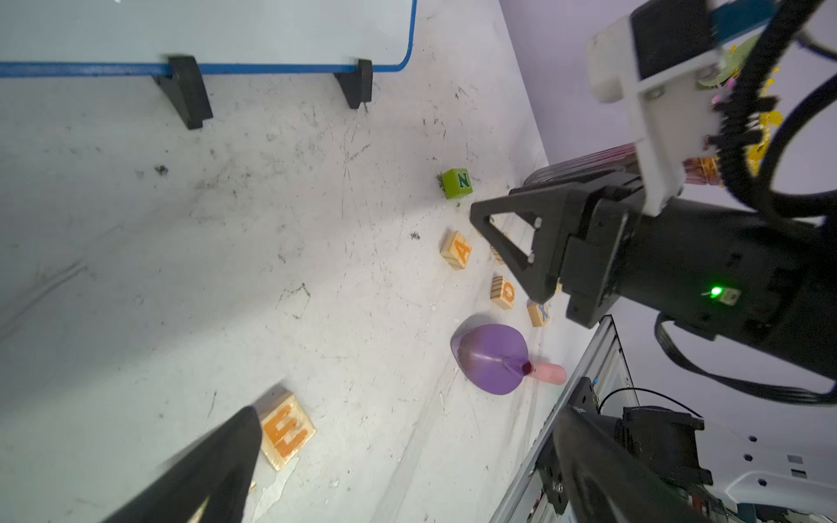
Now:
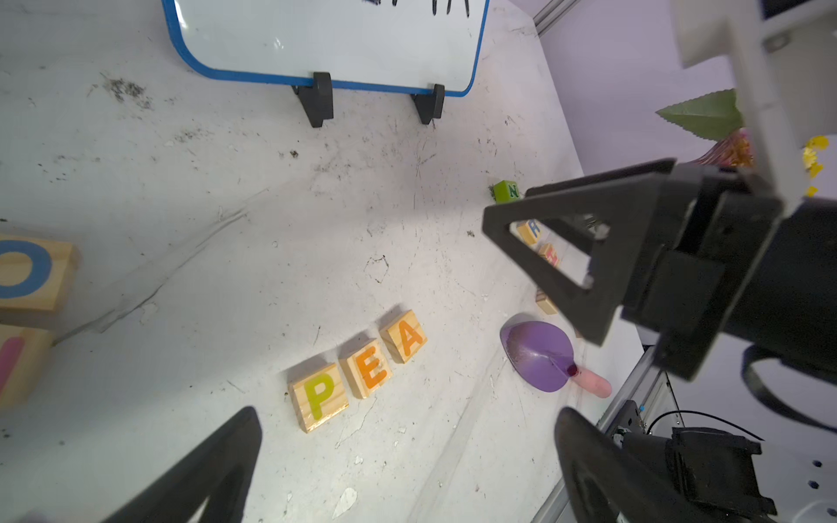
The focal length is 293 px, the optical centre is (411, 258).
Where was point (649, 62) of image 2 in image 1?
[611, 21]
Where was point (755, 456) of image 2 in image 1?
[697, 432]
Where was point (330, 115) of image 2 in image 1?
[208, 113]
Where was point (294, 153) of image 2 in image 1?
[162, 169]
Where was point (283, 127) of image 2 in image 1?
[141, 133]
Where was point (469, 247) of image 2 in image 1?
[413, 252]
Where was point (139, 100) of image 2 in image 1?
out of view
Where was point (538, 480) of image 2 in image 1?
[492, 486]
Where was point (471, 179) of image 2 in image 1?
[414, 170]
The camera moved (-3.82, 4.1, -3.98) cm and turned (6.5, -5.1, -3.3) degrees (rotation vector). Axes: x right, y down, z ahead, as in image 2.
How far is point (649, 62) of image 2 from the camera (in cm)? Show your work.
In image 1: (611, 21)
Lens distortion: small, but non-square pixels can throw off triangulation
Depth by eye ≈ 57.0 cm
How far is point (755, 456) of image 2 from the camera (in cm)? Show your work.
In image 1: (697, 432)
Lens distortion: small, but non-square pixels can throw off triangulation
Depth by eye ≈ 33.3 cm
